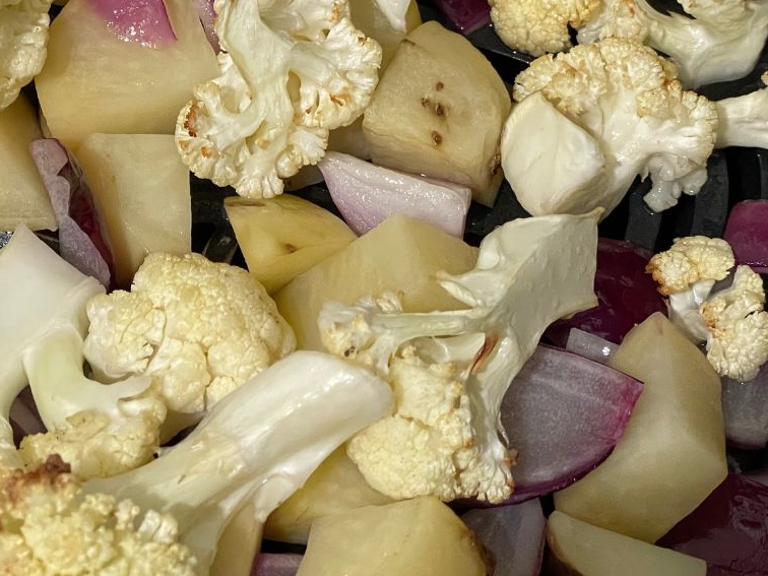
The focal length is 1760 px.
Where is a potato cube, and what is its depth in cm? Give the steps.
Position in the image: (658, 441)
Edges: (629, 533), (683, 333)
Size in the image = √((683 − 629)² + (533 − 333)²) = 207 px
Physical size ≈ 3.3 cm
Depth = focal length × physical size ÷ size in the image = 1760 × 3.3 ÷ 207 = 28.1 cm
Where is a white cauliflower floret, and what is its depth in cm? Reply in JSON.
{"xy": [146, 538], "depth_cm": 24.9}
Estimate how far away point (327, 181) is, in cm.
30.0
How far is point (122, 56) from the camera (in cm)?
29.4
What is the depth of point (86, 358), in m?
0.28
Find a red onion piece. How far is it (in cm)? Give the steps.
Position in the image: (564, 419)
Edges: (509, 502), (600, 363)
Size in the image = √((600 − 509)² + (502 − 363)²) = 166 px
Physical size ≈ 2.7 cm
Depth = focal length × physical size ÷ size in the image = 1760 × 2.7 ÷ 166 = 28.6 cm
